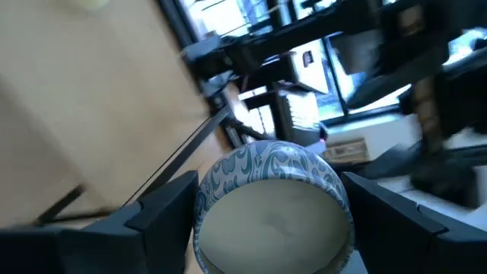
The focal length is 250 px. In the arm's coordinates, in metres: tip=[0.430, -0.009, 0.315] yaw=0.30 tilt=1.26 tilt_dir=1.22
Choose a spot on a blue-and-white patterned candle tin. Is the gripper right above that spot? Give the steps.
Blue-and-white patterned candle tin: pixel (271, 205)
Going straight down, the gripper lands at: (56, 218)
Offset right in the image ≈ -0.008 m (as if seen from straight overhead; perspective puts the point's pixel right of the landing spot)
Offset up in the image ≈ -0.013 m (as if seen from straight overhead; perspective puts the point's pixel above the landing spot)
Image right, in the arm's axes = (cos(yaw), sin(yaw)) = (cos(0.30), sin(0.30)) = (0.955, 0.296)
Image up, in the arm's axes = (-sin(yaw), cos(yaw)) = (-0.296, 0.955)
Move = offset right × image right + offset up × image up = -0.008 × (0.955, 0.296) + (-0.013) × (-0.296, 0.955) = (-0.004, -0.015) m
Goal = tip + move = (0.430, -0.009) + (-0.004, -0.015) = (0.426, -0.024) m
Length of the move = √((-0.004)² + (-0.015)²) = 0.016 m
Lined up (within 0.02 m)? 0.016 < 0.02, so yes
